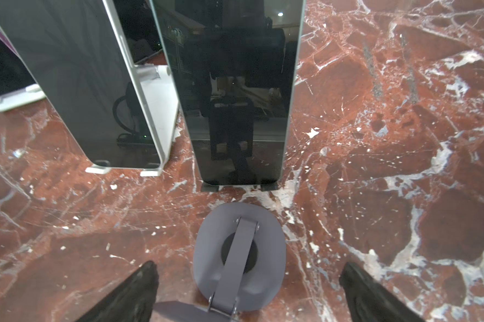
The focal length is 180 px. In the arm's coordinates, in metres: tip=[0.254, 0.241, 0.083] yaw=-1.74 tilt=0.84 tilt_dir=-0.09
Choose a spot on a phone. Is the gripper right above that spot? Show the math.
Phone: at (236, 93)
Spot straight below the gripper: (250, 261)
Offset right in the picture ~ -0.004 m
Offset up in the picture ~ 0.091 m
Picture right, in the arm's axes = (cos(yaw), sin(yaw)) = (cos(-1.74), sin(-1.74)) = (-0.168, -0.986)
Picture up, in the arm's axes = (-sin(yaw), cos(yaw)) = (0.986, -0.168)
Move = offset right * picture right + offset up * picture up = -0.004 * (-0.168, -0.986) + 0.091 * (0.986, -0.168) = (0.090, -0.011) m
Target = tip + move = (0.254, 0.241) + (0.090, -0.011) = (0.344, 0.230) m
Length of the move = sqrt(0.090**2 + (-0.011)**2) = 0.091 m
Lined up (within 0.02 m)? 0.091 >= 0.02, so no
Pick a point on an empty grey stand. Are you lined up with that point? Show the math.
Empty grey stand: at (238, 255)
Spot straight below the gripper: (250, 261)
Offset right in the picture ~ -0.009 m
Offset up in the picture ~ 0.004 m
Picture right, in the arm's axes = (cos(yaw), sin(yaw)) = (cos(-1.74), sin(-1.74)) = (-0.168, -0.986)
Picture up, in the arm's axes = (-sin(yaw), cos(yaw)) = (0.986, -0.168)
Move = offset right * picture right + offset up * picture up = -0.009 * (-0.168, -0.986) + 0.004 * (0.986, -0.168) = (0.005, 0.008) m
Target = tip + move = (0.254, 0.241) + (0.005, 0.008) = (0.259, 0.249) m
Length of the move = sqrt(0.005**2 + 0.008**2) = 0.009 m
Lined up (within 0.02 m)? 0.009 < 0.02, so yes
